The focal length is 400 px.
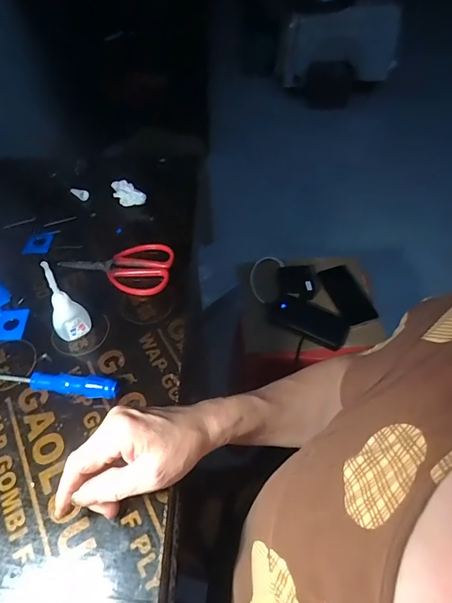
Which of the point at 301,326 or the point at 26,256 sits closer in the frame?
the point at 26,256

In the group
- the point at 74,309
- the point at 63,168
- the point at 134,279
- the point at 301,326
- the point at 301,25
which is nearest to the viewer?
the point at 301,25

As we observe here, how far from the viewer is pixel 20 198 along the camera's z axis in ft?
1.95

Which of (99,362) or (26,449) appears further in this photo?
(99,362)

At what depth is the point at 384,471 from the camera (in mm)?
224

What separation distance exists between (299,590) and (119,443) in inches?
5.97

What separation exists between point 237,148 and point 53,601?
2.116 ft

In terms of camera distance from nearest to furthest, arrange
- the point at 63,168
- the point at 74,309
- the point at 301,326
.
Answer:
the point at 74,309 < the point at 63,168 < the point at 301,326

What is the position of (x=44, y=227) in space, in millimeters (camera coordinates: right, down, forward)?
(-247, -101, 542)

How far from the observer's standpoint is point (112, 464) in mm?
301

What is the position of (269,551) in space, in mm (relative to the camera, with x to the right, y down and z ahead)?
(28, 165, 262)

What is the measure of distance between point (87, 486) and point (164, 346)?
17.0 cm

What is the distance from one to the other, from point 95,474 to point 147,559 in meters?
0.08

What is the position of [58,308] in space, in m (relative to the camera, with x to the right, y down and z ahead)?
(-0.170, 0.007, 0.403)

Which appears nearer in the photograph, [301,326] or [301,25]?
[301,25]

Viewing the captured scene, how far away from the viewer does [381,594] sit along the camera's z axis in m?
0.18

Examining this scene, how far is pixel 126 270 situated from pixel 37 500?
263mm

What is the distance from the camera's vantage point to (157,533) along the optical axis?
0.32 m

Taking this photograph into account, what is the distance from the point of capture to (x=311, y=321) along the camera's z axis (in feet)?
2.75

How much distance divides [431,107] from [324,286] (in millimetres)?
392

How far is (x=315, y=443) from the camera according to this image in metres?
0.29

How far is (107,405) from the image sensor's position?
392 mm

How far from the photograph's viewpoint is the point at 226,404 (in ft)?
1.15
